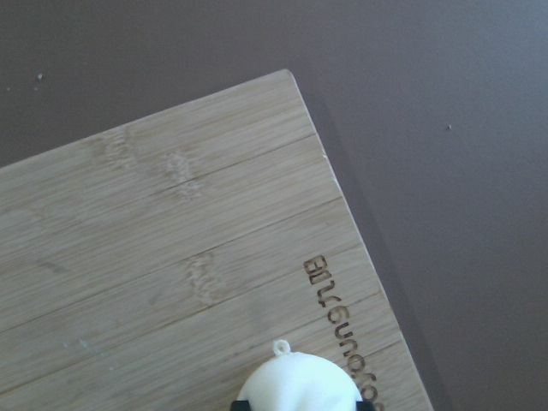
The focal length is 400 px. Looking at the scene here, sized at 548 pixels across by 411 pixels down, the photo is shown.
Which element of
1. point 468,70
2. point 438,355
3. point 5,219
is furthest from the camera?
point 468,70

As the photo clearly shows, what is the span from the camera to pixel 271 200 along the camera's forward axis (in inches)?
6.86

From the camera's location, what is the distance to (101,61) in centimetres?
18.9

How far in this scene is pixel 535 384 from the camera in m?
0.19

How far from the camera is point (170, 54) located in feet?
0.63

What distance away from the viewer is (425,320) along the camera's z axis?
0.619 ft

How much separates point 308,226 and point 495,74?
13.3cm

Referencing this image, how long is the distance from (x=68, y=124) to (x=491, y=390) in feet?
0.77

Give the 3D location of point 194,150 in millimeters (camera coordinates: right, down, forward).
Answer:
(-35, -25, 174)

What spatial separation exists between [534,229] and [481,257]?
0.108 ft

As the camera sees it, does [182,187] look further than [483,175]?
No

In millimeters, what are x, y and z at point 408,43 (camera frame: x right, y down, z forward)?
(69, -85, 206)

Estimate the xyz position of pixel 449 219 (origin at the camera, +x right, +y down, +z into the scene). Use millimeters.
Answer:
(86, 6, 196)

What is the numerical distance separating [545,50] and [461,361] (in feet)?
0.56

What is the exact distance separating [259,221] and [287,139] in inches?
1.54

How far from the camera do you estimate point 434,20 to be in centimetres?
21.0

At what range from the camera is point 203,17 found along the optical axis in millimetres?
197

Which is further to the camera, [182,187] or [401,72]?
[401,72]

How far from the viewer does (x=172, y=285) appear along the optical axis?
16.5 centimetres

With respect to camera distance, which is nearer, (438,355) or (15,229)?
(15,229)

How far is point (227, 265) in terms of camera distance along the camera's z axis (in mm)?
168

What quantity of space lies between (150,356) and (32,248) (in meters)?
0.07

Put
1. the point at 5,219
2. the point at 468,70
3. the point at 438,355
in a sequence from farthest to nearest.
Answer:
the point at 468,70, the point at 438,355, the point at 5,219
